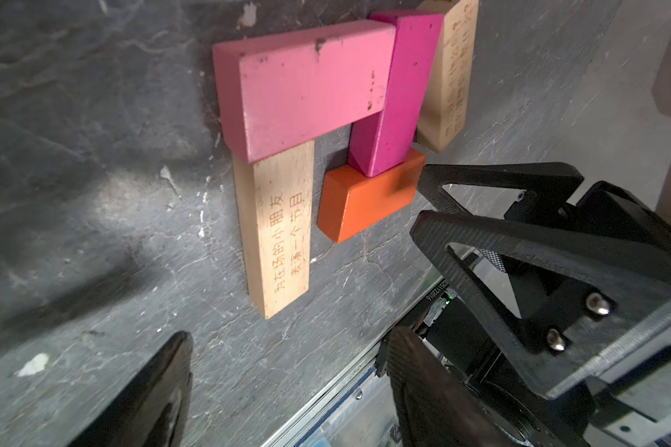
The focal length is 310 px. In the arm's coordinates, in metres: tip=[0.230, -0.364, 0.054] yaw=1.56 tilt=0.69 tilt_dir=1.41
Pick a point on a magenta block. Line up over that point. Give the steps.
Magenta block: pixel (394, 91)
Spot straight below the gripper: (226, 268)
Offset right in the image ≈ 0.069 m
Offset up in the image ≈ 0.058 m
Image right, in the arm's axes = (cos(yaw), sin(yaw)) = (cos(1.56), sin(1.56)) = (0.011, 1.000)
Image up, in the arm's axes = (-sin(yaw), cos(yaw)) = (-1.000, 0.011)
Move = offset right · image right + offset up · image up = 0.069 · (0.011, 1.000) + 0.058 · (-1.000, 0.011) = (-0.057, 0.070) m
Goal = tip + move = (0.230, -0.364) + (-0.057, 0.070) = (0.173, -0.294) m
Length of the move = √((-0.057)² + 0.070²) = 0.090 m
Lined up before moving (within 0.02 m)? 0.090 ≥ 0.02, so no
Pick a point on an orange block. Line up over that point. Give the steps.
Orange block: pixel (367, 196)
Spot straight below the gripper: (226, 268)
Offset right in the image ≈ 0.063 m
Offset up in the image ≈ 0.015 m
Image right, in the arm's axes = (cos(yaw), sin(yaw)) = (cos(1.56), sin(1.56)) = (0.011, 1.000)
Image up, in the arm's axes = (-sin(yaw), cos(yaw)) = (-1.000, 0.011)
Move = offset right · image right + offset up · image up = 0.063 · (0.011, 1.000) + 0.015 · (-1.000, 0.011) = (-0.014, 0.063) m
Goal = tip + move = (0.230, -0.364) + (-0.014, 0.063) = (0.216, -0.301) m
Length of the move = √((-0.014)² + 0.063²) = 0.065 m
Lined up before moving (within 0.02 m)? 0.065 ≥ 0.02, so no
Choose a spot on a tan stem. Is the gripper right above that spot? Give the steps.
Tan stem: pixel (277, 229)
Spot straight below the gripper: (226, 268)
Offset right in the image ≈ 0.015 m
Offset up in the image ≈ 0.021 m
Image right, in the arm's axes = (cos(yaw), sin(yaw)) = (cos(1.56), sin(1.56)) = (0.011, 1.000)
Image up, in the arm's axes = (-sin(yaw), cos(yaw)) = (-1.000, 0.011)
Move = offset right · image right + offset up · image up = 0.015 · (0.011, 1.000) + 0.021 · (-1.000, 0.011) = (-0.021, 0.015) m
Goal = tip + move = (0.230, -0.364) + (-0.021, 0.015) = (0.209, -0.349) m
Length of the move = √((-0.021)² + 0.015²) = 0.026 m
Lined up (within 0.02 m)? 0.026 ≥ 0.02, so no
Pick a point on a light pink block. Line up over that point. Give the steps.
Light pink block: pixel (305, 82)
Spot straight below the gripper: (226, 268)
Offset right in the image ≈ 0.024 m
Offset up in the image ≈ 0.068 m
Image right, in the arm's axes = (cos(yaw), sin(yaw)) = (cos(1.56), sin(1.56)) = (0.011, 1.000)
Image up, in the arm's axes = (-sin(yaw), cos(yaw)) = (-1.000, 0.011)
Move = offset right · image right + offset up · image up = 0.024 · (0.011, 1.000) + 0.068 · (-1.000, 0.011) = (-0.068, 0.025) m
Goal = tip + move = (0.230, -0.364) + (-0.068, 0.025) = (0.162, -0.339) m
Length of the move = √((-0.068)² + 0.025²) = 0.072 m
Lined up before moving (within 0.02 m)? 0.072 ≥ 0.02, so no
